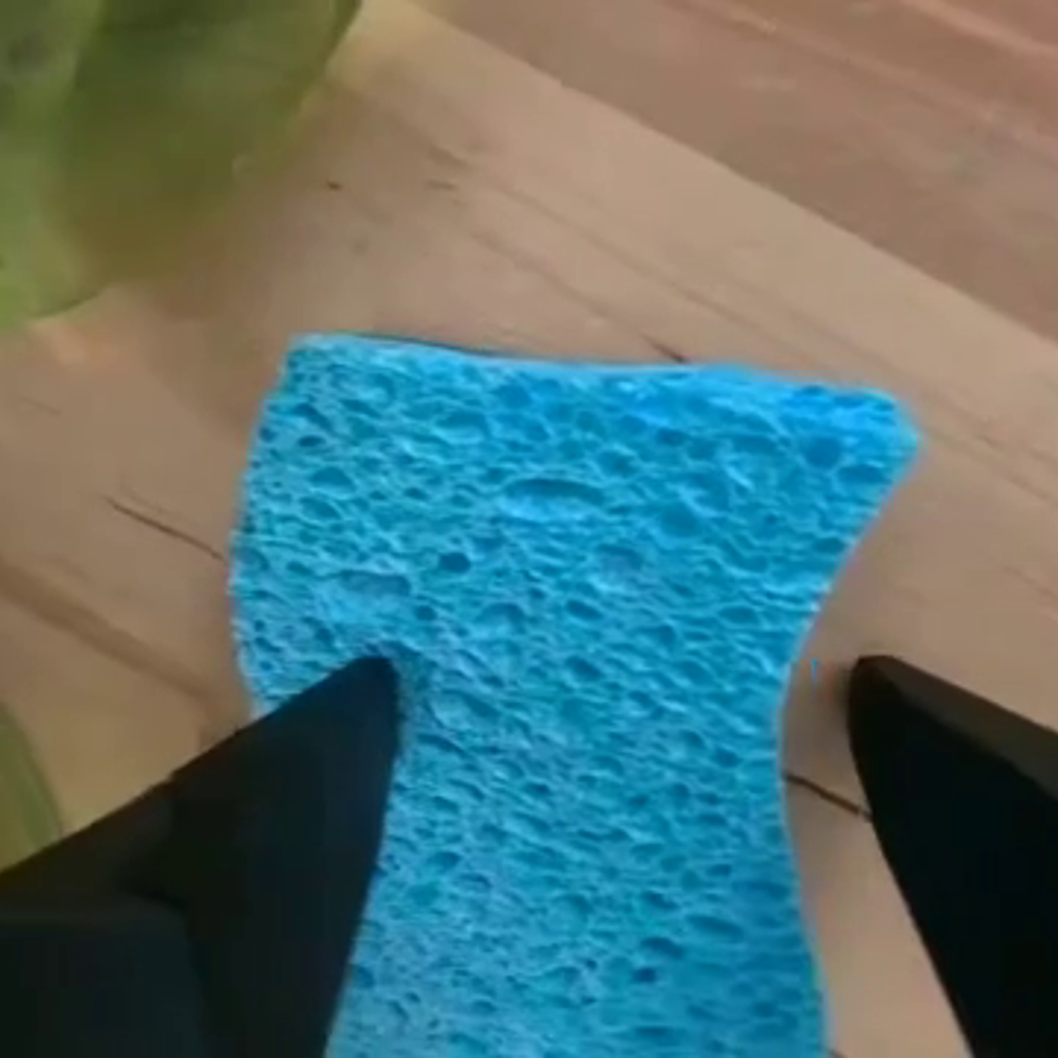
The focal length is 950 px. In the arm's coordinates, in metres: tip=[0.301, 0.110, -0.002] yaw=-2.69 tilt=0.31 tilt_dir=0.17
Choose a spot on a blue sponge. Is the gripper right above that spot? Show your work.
Blue sponge: at (530, 648)
Where the gripper would land: (637, 691)
Offset right in the picture ≈ -0.013 m
Offset up in the picture ≈ 0.004 m
Picture right, in the arm's axes = (cos(yaw), sin(yaw)) = (cos(-2.69), sin(-2.69)) = (-0.900, -0.436)
Picture up, in the arm's axes = (-sin(yaw), cos(yaw)) = (0.436, -0.900)
Move = offset right × picture right + offset up × picture up = -0.013 × (-0.900, -0.436) + 0.004 × (0.436, -0.900) = (0.013, 0.002) m
Goal = tip + move = (0.301, 0.110) + (0.013, 0.002) = (0.314, 0.112) m
Length of the move = √(0.013² + 0.002²) = 0.013 m
Lined up (within 0.02 m)? 0.013 < 0.02, so yes
